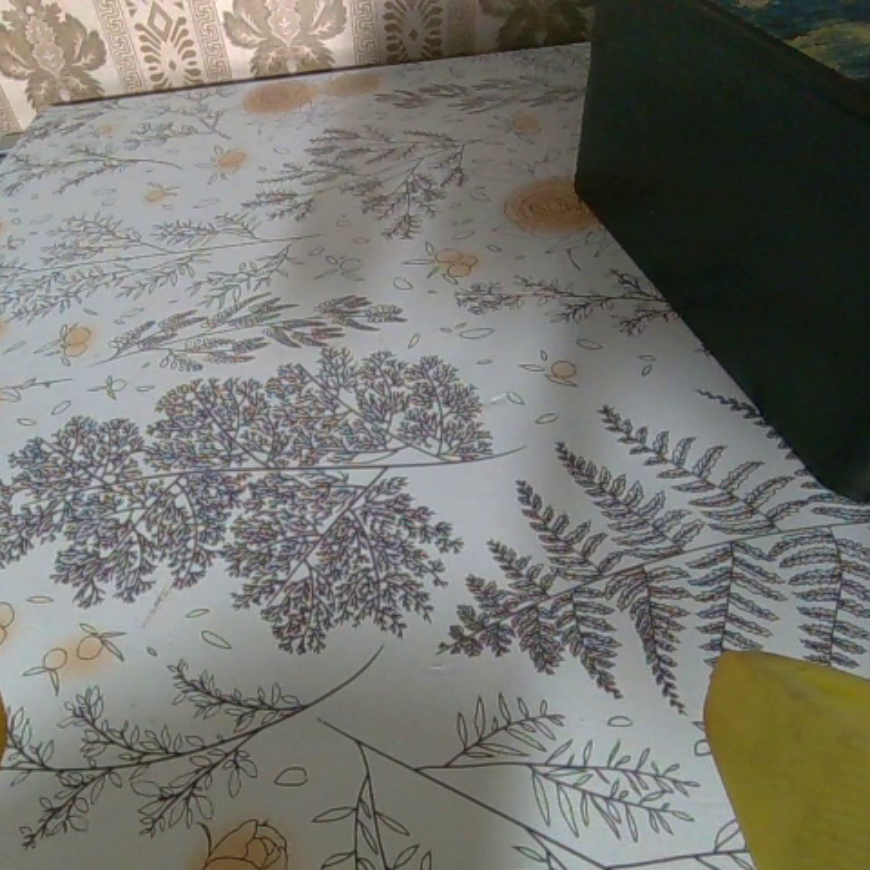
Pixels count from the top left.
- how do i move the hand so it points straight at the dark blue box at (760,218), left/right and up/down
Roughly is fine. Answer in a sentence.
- Move 11 centimetres to the right and 4 centimetres up to align with the dark blue box at (760,218).
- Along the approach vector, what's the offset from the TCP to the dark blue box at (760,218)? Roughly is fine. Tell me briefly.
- Close to 12 centimetres.
